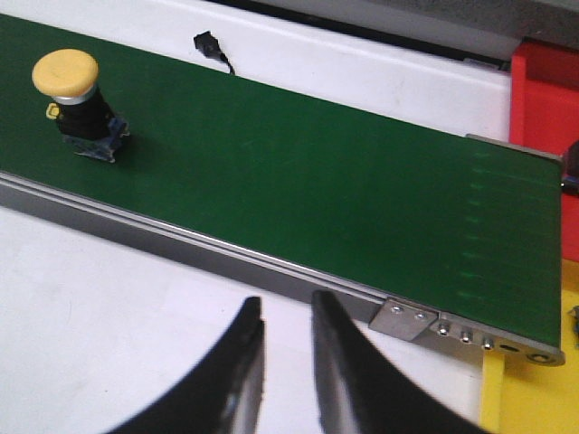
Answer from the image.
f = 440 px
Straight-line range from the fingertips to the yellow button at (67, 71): 22.0 centimeters.
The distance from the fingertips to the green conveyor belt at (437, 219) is 22.5 centimeters.
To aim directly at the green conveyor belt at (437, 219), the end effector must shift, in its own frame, down.
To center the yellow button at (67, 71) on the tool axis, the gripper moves 13.0 centimeters to the left and 5.3 centimeters up.
